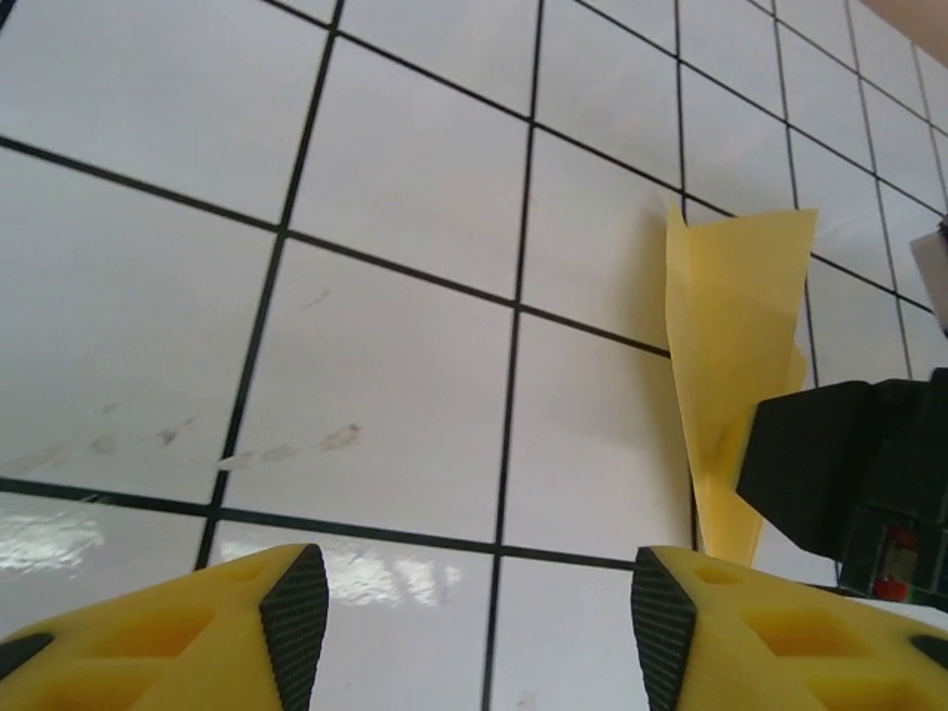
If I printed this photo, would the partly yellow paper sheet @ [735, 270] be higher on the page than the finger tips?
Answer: Yes.
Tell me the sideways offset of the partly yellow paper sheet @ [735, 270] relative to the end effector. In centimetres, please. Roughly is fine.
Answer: Relative to the jaws, the side-to-side position of the partly yellow paper sheet @ [735, 270] is 13 cm right.
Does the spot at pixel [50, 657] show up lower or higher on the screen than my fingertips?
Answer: The spot at pixel [50, 657] is lower in the image.
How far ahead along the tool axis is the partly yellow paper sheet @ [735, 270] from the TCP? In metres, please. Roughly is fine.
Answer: Along the gripper's pointing direction, the partly yellow paper sheet @ [735, 270] lies ahead of the fingertips by 0.22 m.
